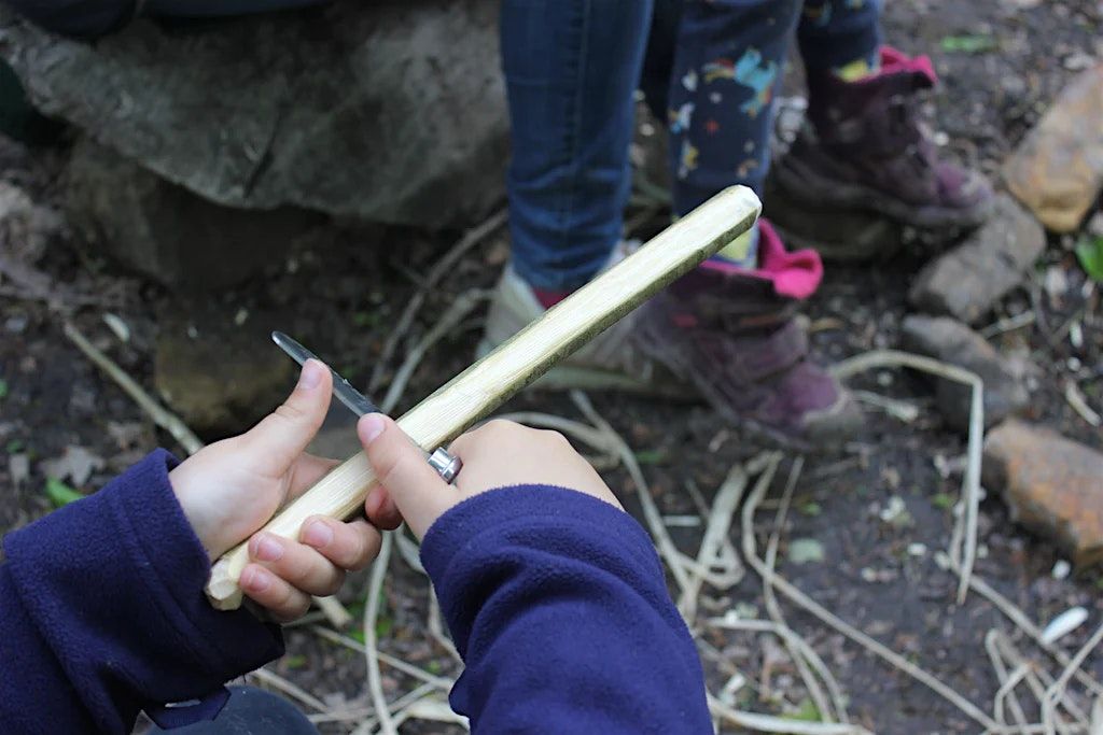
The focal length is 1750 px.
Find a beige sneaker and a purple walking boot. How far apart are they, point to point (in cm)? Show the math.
Beige sneaker: at (590, 358), depth ≈ 136.7 cm
Purple walking boot: at (751, 345), depth ≈ 130.3 cm
Gap across the image ≈ 11.9 cm
Depth gap = 136.7 − 130.3 = 6.4 cm
Distance = √(gap across the image² + depth gap²) = √(11.9² + 6.4²) = 13.5 cm
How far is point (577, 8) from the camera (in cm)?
115.0
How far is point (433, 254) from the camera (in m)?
1.466
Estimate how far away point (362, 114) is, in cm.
133.3
